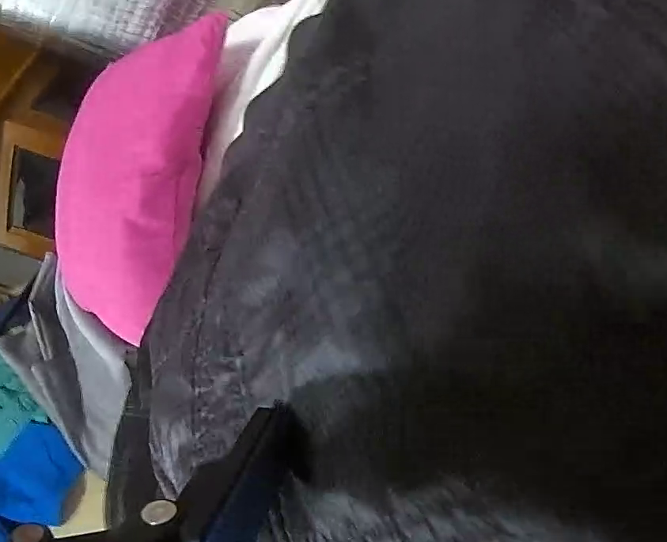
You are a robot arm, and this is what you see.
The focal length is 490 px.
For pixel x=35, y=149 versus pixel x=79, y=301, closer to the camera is pixel x=79, y=301.
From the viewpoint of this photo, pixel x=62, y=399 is 28 inches away.
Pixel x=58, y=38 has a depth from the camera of 33 inches.
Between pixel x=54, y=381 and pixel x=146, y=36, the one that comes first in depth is pixel x=54, y=381.
